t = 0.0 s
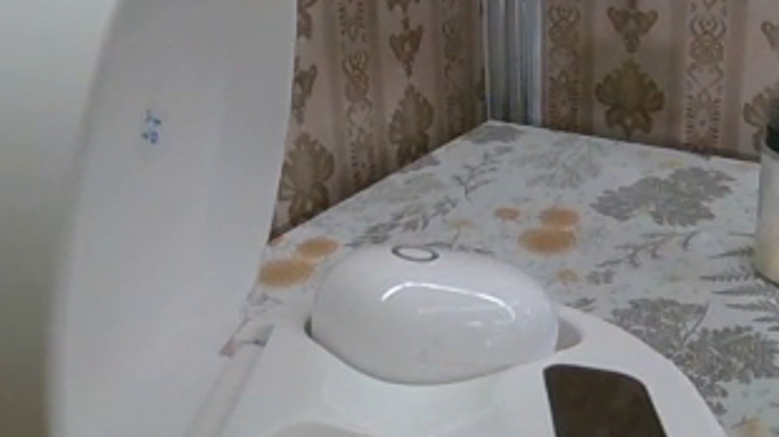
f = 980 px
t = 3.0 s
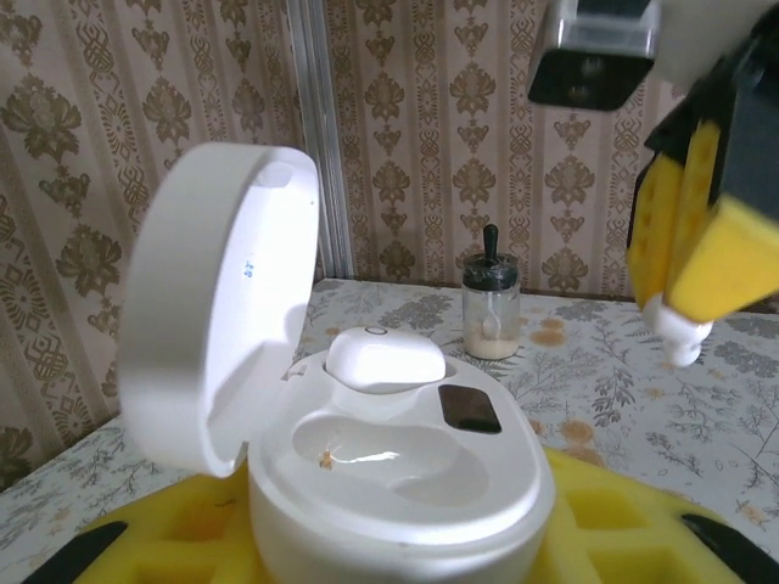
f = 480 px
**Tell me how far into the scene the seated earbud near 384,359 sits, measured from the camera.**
8 centimetres.

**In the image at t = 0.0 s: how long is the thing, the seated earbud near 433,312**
2 centimetres.

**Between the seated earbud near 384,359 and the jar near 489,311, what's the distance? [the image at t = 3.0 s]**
46 centimetres.

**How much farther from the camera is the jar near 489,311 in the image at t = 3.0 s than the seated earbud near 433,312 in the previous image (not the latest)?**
44 centimetres.

